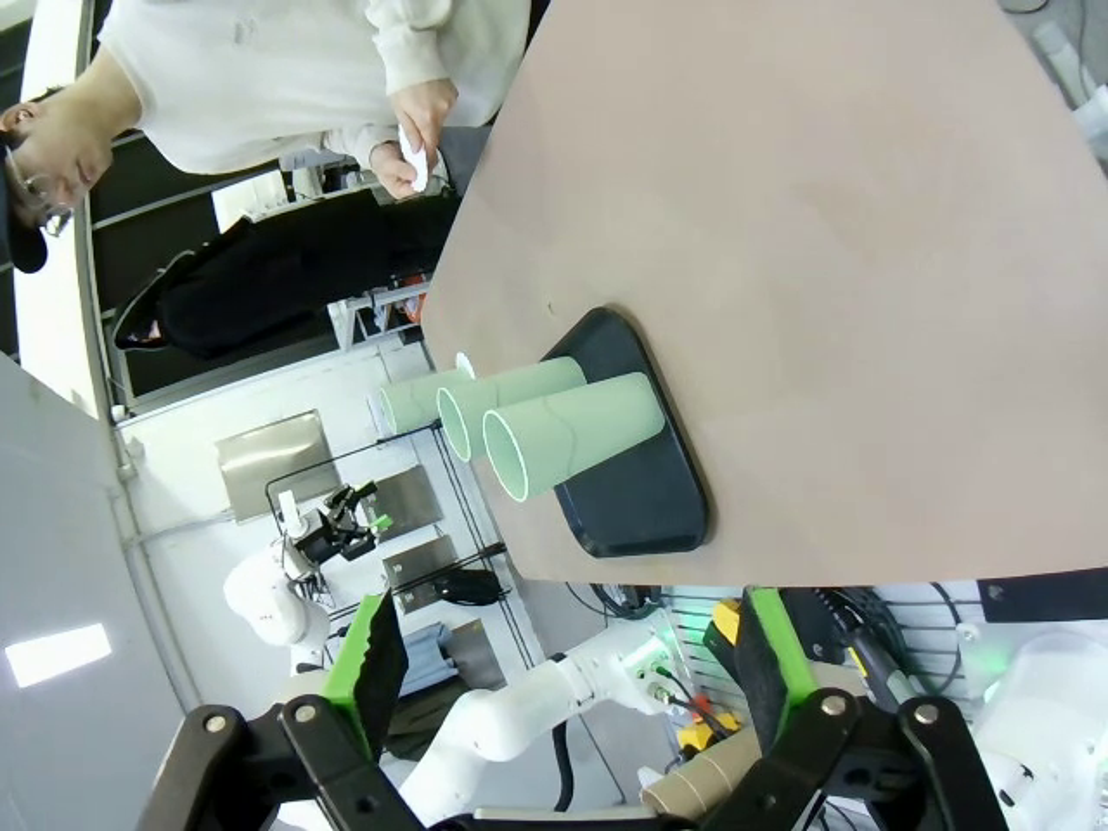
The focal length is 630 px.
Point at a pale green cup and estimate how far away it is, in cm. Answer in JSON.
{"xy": [544, 440], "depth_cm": 53.1}
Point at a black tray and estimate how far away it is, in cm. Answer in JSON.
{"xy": [641, 502], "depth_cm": 69.5}
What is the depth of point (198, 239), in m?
4.013
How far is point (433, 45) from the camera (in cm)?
65.0
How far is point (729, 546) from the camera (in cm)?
57.6
